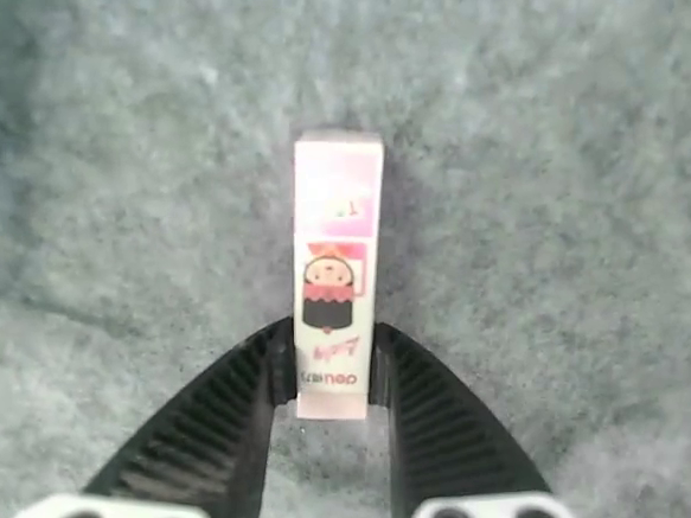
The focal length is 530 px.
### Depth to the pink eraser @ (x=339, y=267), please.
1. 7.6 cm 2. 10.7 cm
2

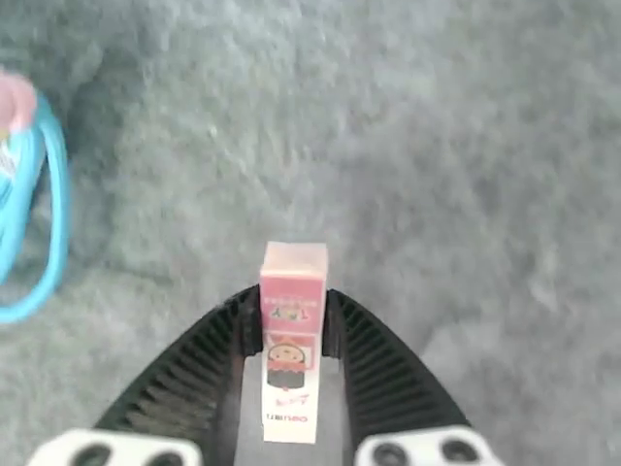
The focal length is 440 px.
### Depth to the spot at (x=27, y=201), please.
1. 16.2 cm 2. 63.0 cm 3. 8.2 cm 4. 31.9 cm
1

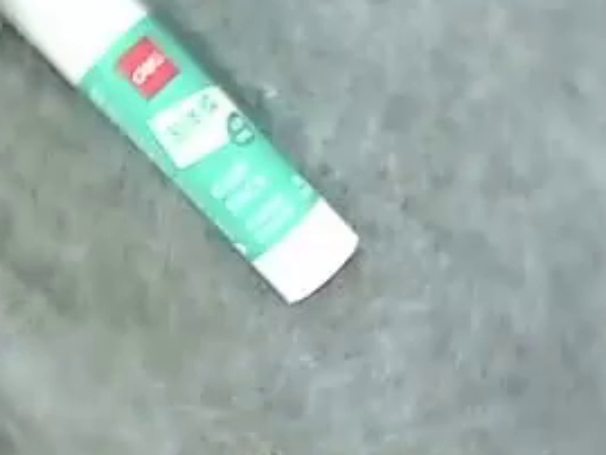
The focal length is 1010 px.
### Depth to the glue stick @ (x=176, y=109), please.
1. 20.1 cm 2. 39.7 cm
1

